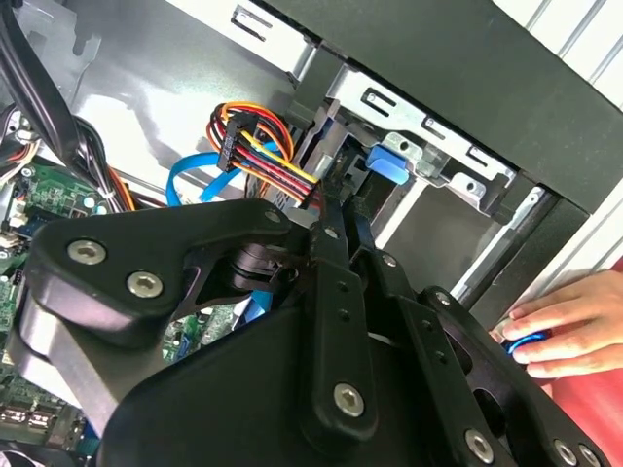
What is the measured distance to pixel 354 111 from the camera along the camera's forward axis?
13.0 centimetres

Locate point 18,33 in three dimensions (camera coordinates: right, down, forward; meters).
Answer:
(-0.108, -0.073, 0.142)

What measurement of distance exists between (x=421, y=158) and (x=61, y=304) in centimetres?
13.1

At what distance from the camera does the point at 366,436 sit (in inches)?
2.40

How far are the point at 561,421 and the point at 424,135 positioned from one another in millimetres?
94

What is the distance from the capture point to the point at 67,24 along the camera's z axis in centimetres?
19.7

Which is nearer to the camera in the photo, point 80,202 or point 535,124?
point 535,124

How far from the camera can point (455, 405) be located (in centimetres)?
7.5

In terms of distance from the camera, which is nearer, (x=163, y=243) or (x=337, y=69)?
(x=163, y=243)

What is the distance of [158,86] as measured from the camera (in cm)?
27.1

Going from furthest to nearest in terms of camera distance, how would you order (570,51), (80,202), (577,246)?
(577,246) → (570,51) → (80,202)

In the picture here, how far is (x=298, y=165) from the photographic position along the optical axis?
0.654 ft

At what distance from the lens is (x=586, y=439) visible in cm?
8.8

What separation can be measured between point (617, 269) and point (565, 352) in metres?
0.141

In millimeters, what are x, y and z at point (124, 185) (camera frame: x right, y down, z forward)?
(-113, -28, 233)

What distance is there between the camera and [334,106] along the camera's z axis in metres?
0.183

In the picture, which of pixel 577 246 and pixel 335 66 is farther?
pixel 577 246

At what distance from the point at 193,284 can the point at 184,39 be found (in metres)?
0.225

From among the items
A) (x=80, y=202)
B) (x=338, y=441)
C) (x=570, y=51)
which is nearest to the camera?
(x=338, y=441)

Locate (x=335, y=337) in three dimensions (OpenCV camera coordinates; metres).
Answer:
(0.005, 0.021, 0.076)

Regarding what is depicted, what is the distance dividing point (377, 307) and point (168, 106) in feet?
0.771

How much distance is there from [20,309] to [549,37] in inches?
14.65

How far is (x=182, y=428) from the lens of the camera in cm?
5.6
